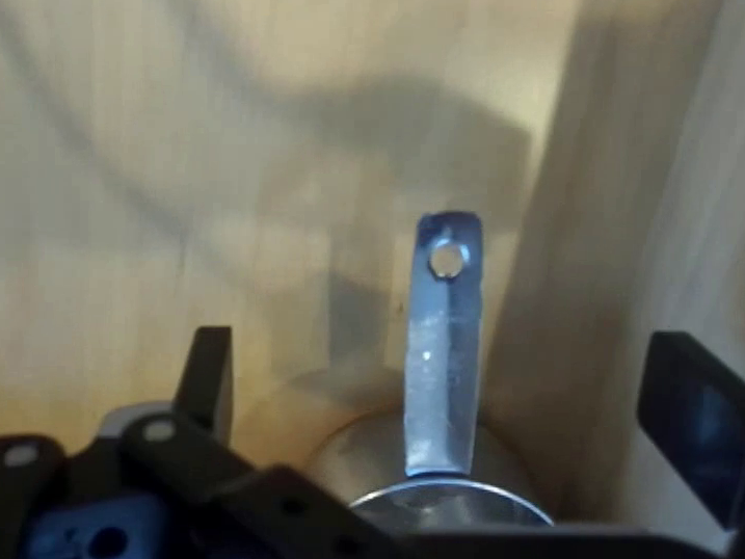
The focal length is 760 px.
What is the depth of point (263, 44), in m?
0.197
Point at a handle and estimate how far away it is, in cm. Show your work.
Position in the image: (442, 291)
Endpoints: (407, 343), (478, 345)
Apparent size = √((478 − 407)² + (345 − 343)²) = 71 px
Physical size ≈ 1.5 cm
Distance = focal length × physical size / apparent size = 760 × 1.5 / 71 = 16.1 cm
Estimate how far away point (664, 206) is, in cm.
20.4
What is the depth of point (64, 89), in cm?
20.3
